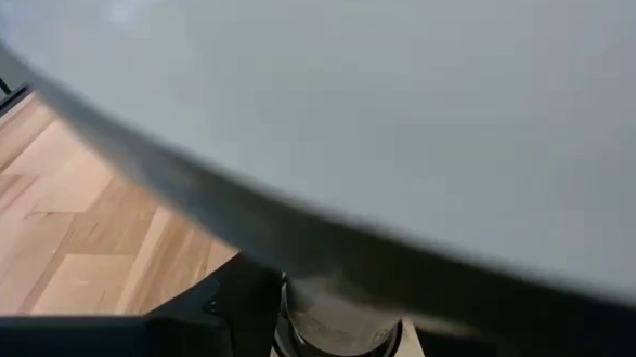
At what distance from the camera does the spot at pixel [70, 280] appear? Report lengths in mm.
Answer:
The spot at pixel [70, 280] has a depth from the camera of 193 mm.
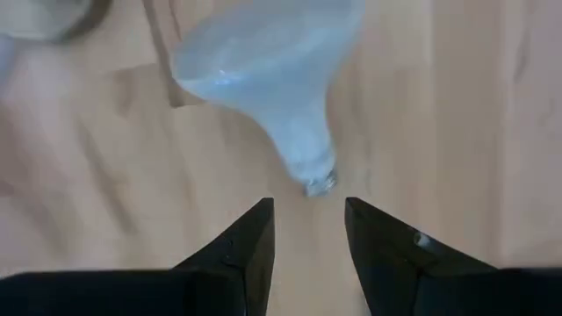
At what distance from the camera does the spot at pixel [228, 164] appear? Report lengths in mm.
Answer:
The spot at pixel [228, 164] has a depth from the camera of 190 mm.
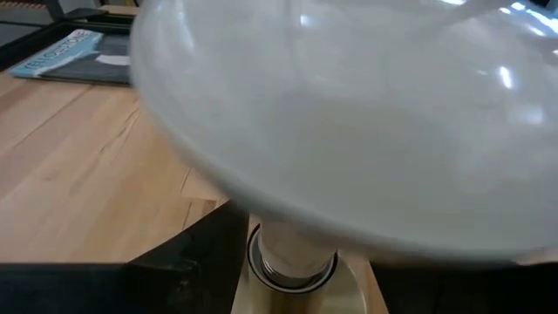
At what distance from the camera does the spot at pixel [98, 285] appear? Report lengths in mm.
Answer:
The spot at pixel [98, 285] has a depth from the camera of 35 mm.
